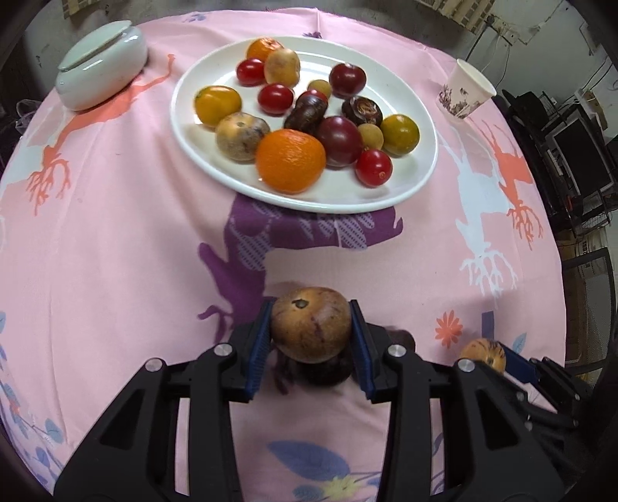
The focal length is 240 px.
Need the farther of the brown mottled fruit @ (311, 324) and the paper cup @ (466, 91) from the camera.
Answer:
The paper cup
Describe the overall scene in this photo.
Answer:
A robot gripper holds a round, tan fruit above a table covered with a pink cloth printed with deer and plants. Beyond it is a white oval plate of assorted small fruits, with a lidded pot and a patterned cup near the table's edges. Part of another dark gripper with a tan fruit is visible at the lower right, and there is some equipment in the background.
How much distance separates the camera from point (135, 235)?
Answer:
0.142 m
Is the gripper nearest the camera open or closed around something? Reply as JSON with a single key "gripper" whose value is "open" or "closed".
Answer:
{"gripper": "closed"}
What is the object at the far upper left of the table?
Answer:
It is a pale, glossy jar or pot with a lid.
